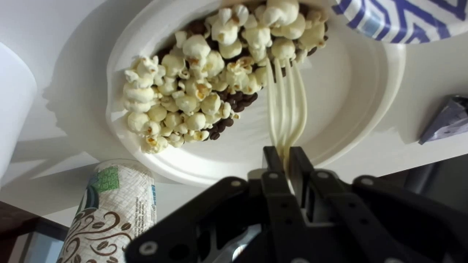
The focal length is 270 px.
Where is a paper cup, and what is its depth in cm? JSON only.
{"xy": [106, 219], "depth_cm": 21.5}
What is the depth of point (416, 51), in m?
0.20
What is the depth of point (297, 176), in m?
0.15
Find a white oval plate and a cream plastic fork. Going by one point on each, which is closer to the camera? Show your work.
White oval plate: at (387, 80), depth ≈ 19.5 cm
Cream plastic fork: at (289, 110), depth ≈ 16.9 cm
Comparison: 16.9 < 19.5
Closer to the camera: cream plastic fork
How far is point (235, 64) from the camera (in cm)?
16.8
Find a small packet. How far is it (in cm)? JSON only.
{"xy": [448, 120], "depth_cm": 25.9}
